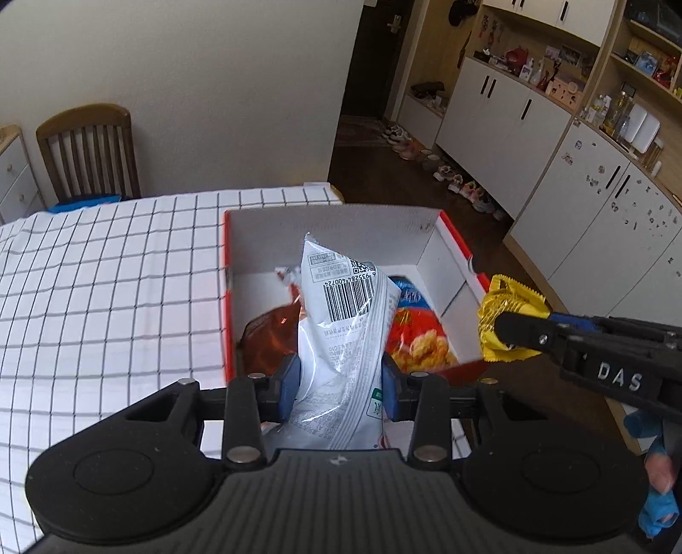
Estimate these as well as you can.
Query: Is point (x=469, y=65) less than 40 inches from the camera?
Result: no
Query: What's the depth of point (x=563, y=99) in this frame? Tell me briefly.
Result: Point (x=563, y=99) has a depth from the camera of 50.9 inches.
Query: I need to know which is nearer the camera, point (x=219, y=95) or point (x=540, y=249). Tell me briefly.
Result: Of point (x=540, y=249) and point (x=219, y=95), the one nearer the lens is point (x=219, y=95).
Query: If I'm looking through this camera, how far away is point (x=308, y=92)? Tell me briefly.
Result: From where the picture was taken, point (x=308, y=92) is about 40.1 inches away.
